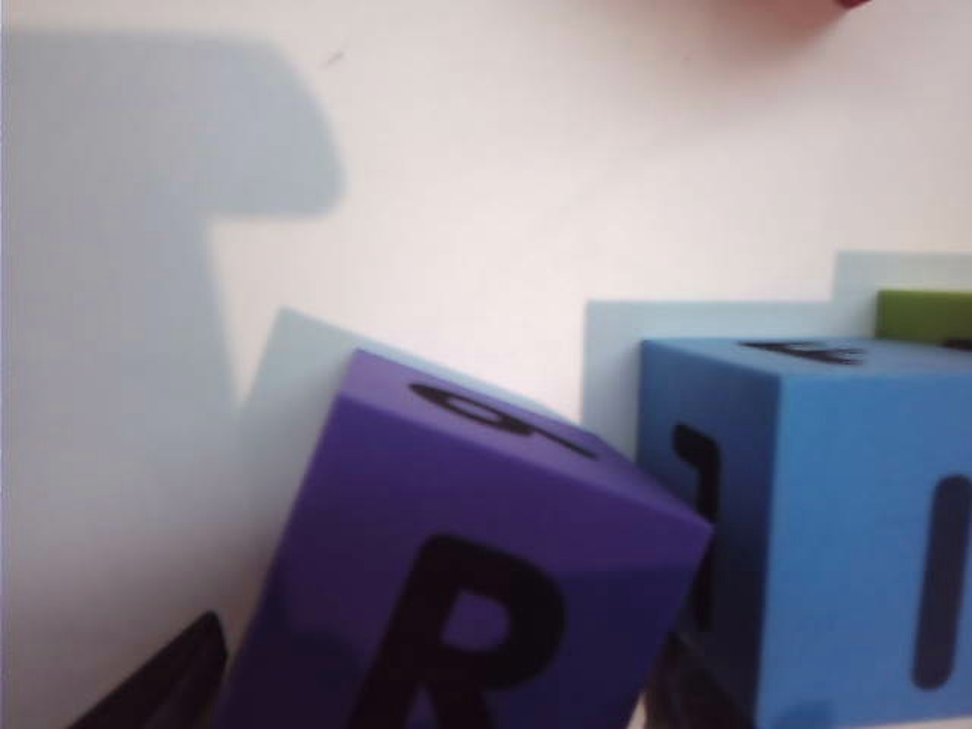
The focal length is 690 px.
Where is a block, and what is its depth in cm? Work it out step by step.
Pixel: (480, 570)
Edges: (285, 535), (647, 670)
Size in pixels = √((647 − 285)² + (670 − 535)²) = 386 px
Real size ≈ 4.7 cm
Distance from the camera = focal length × real size / size in pixels = 690 × 4.7 / 386 = 8.4 cm
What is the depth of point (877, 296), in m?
0.142
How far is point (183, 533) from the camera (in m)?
0.127
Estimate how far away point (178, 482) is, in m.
0.126
